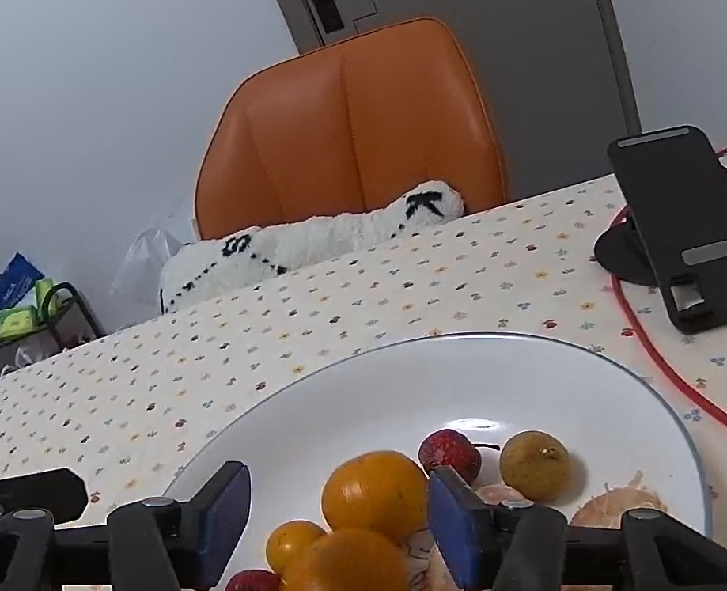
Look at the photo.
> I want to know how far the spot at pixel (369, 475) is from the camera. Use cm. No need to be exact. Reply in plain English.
The distance from the camera to the spot at pixel (369, 475) is 20 cm.
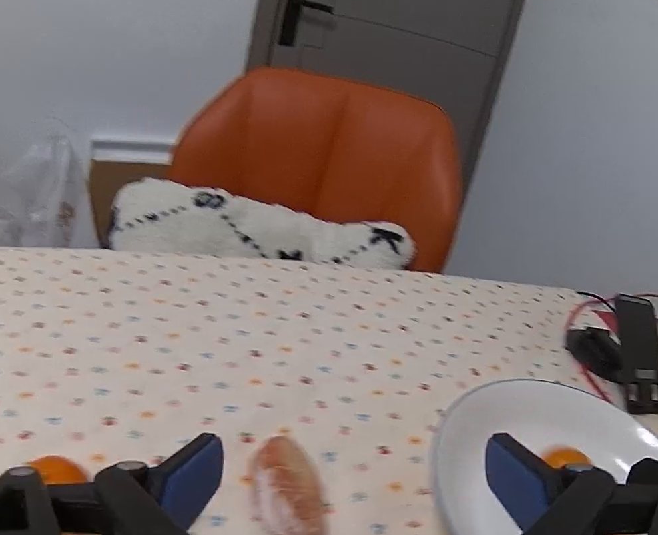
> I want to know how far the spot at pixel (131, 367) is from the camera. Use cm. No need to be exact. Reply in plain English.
The distance from the camera to the spot at pixel (131, 367) is 33 cm.
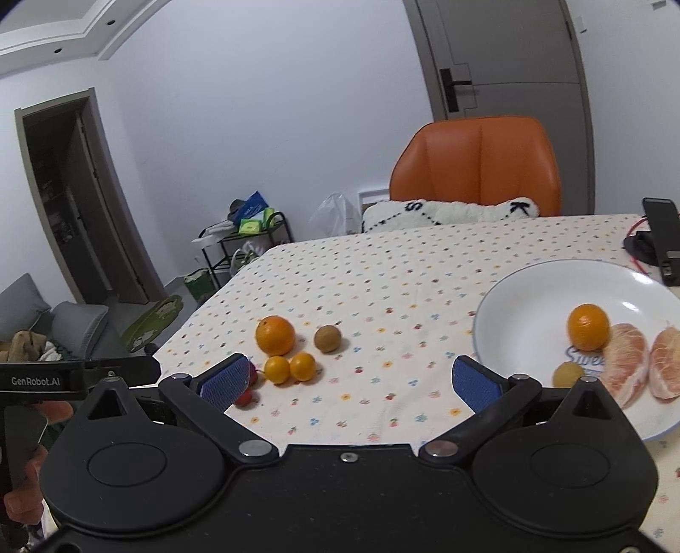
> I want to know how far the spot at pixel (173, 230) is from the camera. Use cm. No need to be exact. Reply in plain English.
The distance from the camera to the spot at pixel (173, 230) is 233 cm.
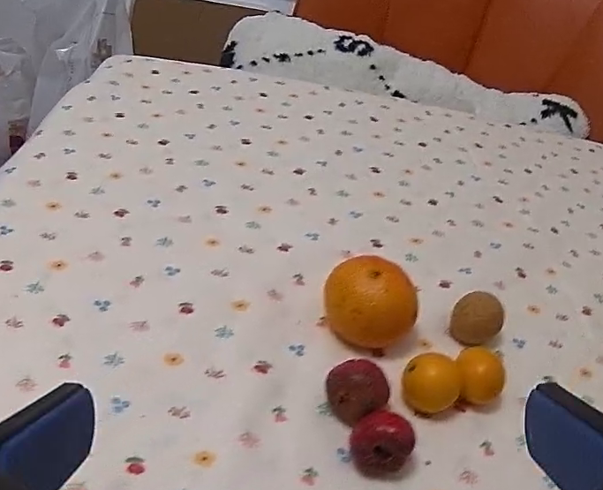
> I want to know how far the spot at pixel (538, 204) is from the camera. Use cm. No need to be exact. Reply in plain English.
The distance from the camera to the spot at pixel (538, 204) is 45 cm.
